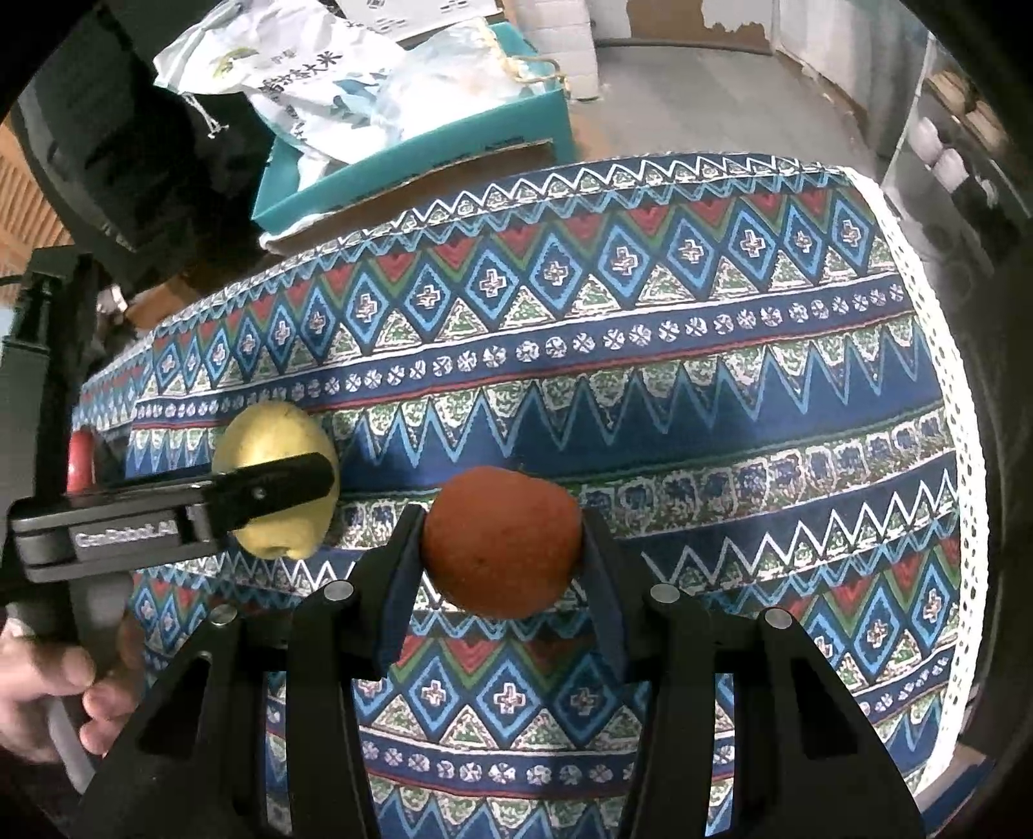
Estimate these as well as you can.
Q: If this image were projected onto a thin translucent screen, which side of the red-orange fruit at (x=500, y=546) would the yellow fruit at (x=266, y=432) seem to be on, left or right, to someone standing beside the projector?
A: left
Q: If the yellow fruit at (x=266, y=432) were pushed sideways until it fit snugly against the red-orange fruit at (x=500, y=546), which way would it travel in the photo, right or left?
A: right
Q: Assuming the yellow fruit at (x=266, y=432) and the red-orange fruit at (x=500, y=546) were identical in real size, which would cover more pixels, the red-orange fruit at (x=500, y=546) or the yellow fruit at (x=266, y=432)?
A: the red-orange fruit
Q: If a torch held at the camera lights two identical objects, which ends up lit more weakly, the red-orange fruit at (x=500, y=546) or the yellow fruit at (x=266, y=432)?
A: the yellow fruit
